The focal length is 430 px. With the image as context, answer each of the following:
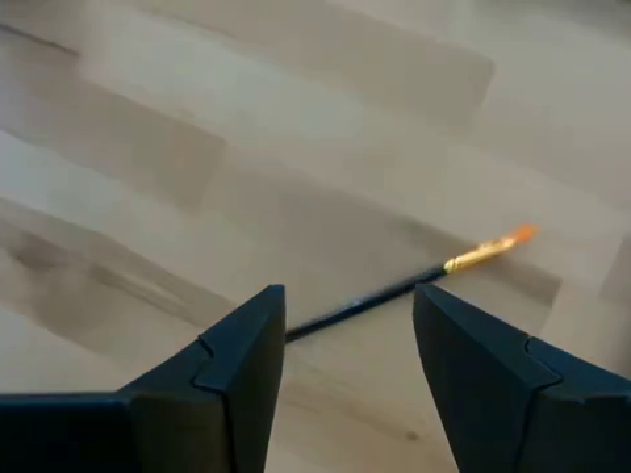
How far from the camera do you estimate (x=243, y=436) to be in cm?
6.6

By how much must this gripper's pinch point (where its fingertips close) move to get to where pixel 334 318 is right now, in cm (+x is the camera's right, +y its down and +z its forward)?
(-0.2, 2.3, 10.3)

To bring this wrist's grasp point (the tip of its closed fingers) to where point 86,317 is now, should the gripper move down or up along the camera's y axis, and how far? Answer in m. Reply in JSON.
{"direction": "down", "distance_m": 0.025}

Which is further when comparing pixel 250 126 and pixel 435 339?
pixel 250 126

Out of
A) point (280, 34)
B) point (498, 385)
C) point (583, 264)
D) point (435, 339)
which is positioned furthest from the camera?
point (280, 34)

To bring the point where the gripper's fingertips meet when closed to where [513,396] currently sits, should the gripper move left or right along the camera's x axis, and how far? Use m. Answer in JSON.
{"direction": "right", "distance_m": 0.019}

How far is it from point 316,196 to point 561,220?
11.8 cm

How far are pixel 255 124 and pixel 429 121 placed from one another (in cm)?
8.7

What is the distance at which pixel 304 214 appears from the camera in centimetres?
21.6

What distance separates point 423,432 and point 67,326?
0.192 m

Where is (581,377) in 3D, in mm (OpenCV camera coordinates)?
(39, 21, 62)

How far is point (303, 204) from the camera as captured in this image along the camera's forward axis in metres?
0.217

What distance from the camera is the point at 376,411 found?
20.9 cm

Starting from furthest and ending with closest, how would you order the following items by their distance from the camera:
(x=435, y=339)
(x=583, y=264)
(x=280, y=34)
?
(x=280, y=34) → (x=583, y=264) → (x=435, y=339)

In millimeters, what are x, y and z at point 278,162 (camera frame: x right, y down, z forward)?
(-19, -38, 219)

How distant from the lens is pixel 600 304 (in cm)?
19.9

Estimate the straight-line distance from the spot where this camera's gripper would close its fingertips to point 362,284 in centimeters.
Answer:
10.4

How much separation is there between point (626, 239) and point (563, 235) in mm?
28

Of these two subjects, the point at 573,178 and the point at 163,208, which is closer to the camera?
the point at 573,178

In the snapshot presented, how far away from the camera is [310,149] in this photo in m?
0.217

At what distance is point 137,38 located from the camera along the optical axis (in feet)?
0.754

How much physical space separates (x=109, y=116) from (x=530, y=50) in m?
0.218

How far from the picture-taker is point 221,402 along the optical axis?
0.184 feet

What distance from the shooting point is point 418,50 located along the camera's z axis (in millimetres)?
212

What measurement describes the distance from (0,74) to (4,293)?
123mm

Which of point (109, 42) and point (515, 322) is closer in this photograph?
point (515, 322)

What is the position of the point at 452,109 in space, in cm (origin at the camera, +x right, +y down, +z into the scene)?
(6.7, -6.2, 20.9)
